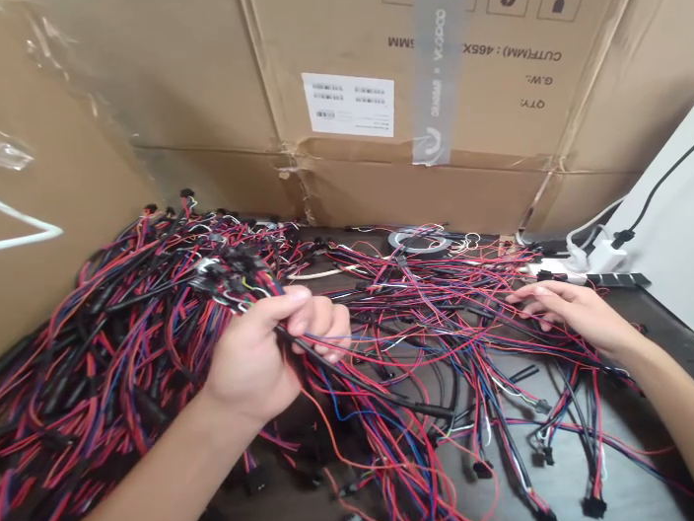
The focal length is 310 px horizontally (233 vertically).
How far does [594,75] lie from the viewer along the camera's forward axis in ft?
0.839

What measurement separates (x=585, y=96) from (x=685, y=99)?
0.460 feet

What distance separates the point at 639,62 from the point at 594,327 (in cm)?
38.5

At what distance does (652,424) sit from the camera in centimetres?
24.8

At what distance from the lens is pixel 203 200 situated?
0.573 metres

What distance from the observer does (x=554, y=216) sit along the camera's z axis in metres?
0.427

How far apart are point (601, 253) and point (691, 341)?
0.573ft

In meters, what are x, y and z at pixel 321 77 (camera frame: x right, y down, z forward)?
(-0.027, -0.267, 0.341)

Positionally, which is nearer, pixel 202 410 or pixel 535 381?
pixel 202 410

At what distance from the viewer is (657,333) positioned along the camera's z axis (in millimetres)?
312

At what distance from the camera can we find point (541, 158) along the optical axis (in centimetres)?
34.5

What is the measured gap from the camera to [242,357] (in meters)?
0.218

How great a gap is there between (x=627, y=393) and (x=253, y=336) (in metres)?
0.366

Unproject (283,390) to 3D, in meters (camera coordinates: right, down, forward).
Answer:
(-0.037, 0.116, 0.246)

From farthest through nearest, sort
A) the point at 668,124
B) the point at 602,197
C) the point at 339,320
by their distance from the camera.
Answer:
1. the point at 602,197
2. the point at 668,124
3. the point at 339,320

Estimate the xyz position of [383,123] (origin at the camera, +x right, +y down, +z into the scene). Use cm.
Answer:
(4.4, -22.2, 36.4)

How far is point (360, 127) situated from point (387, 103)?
0.166ft

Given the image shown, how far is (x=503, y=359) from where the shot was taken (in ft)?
1.059

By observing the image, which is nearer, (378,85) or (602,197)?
(378,85)

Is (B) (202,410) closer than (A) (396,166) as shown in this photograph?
Yes

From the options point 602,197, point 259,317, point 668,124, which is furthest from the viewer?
point 602,197

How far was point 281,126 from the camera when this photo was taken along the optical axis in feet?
1.332

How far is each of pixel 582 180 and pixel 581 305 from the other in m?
0.257
